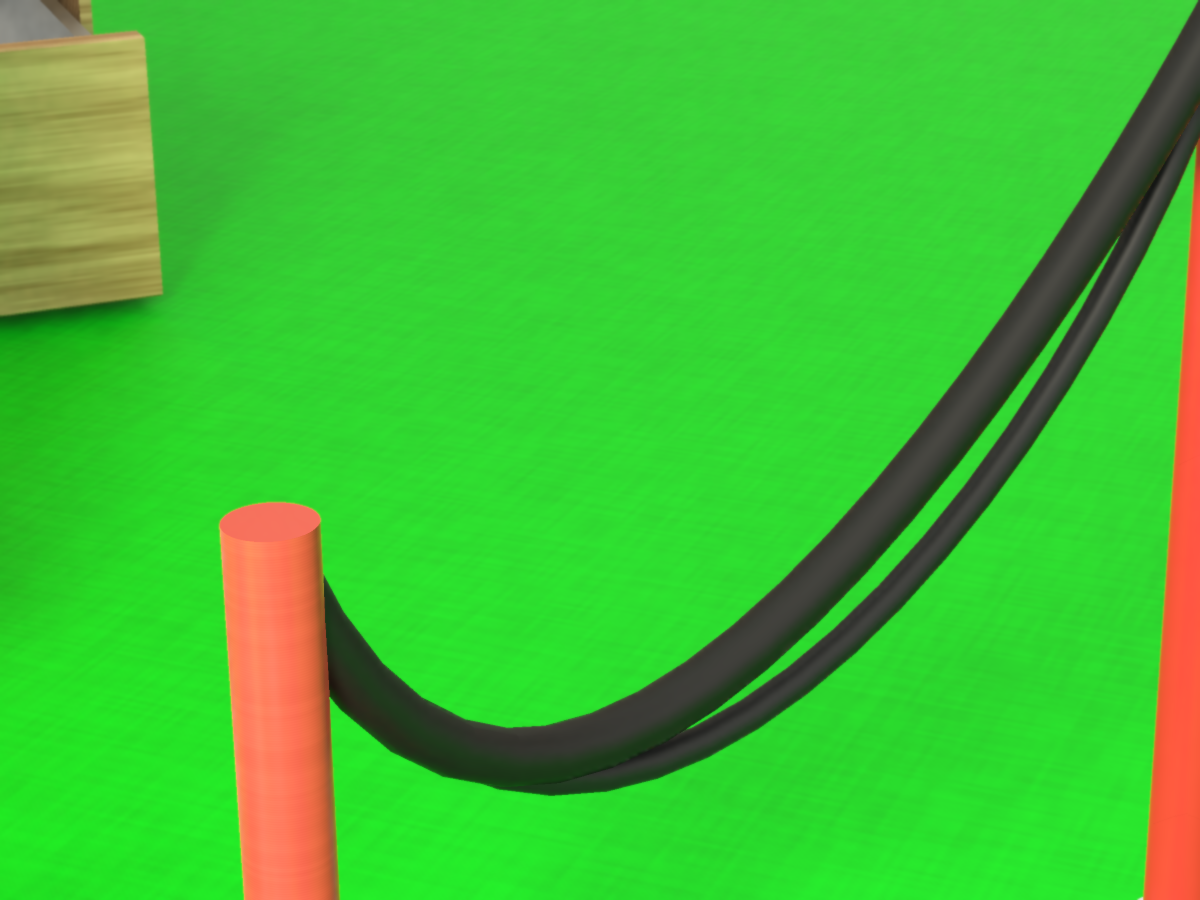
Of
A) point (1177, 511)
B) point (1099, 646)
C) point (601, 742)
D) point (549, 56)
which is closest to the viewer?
point (601, 742)

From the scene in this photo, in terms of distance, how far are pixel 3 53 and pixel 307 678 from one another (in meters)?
0.764

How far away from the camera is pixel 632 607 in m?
0.982

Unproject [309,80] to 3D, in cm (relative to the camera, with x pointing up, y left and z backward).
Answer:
(21.9, 17.2, -167.0)

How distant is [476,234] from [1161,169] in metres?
0.772

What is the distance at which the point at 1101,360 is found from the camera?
47.60 inches

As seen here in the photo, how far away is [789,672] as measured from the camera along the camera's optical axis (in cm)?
60.7

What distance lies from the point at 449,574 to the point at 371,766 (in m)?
0.145

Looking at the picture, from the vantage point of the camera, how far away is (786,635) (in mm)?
594

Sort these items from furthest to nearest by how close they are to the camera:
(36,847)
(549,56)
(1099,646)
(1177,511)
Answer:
(549,56)
(1099,646)
(36,847)
(1177,511)

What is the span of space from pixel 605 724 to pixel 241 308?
2.433ft

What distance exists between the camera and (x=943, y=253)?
1349mm

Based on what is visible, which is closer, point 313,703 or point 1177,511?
point 313,703

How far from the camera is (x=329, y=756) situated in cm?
52.2

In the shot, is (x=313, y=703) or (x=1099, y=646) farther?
(x=1099, y=646)

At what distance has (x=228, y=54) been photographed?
5.679ft

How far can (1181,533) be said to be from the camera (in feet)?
2.243

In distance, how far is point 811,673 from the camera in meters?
0.607

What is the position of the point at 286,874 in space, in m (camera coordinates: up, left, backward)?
(-0.079, 0.058, -0.523)

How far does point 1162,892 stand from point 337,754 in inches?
11.01

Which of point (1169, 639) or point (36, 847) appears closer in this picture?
point (1169, 639)

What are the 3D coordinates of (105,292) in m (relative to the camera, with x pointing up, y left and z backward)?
(0.071, 0.223, -1.270)

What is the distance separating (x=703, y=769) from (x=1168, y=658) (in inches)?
8.31
